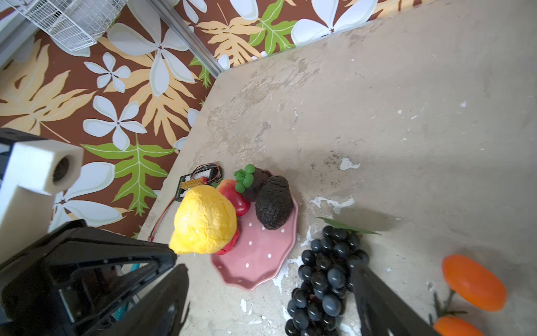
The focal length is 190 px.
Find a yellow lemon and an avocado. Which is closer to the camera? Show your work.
Yellow lemon: at (205, 217), depth ≈ 14.7 cm
Avocado: at (275, 201), depth ≈ 28.1 cm
Compare the depths: 14.7 < 28.1
Answer: yellow lemon
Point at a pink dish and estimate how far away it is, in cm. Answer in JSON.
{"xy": [250, 264], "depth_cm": 32.0}
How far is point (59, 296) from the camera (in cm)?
12.9
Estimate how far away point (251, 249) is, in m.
0.33
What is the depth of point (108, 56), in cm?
52.4
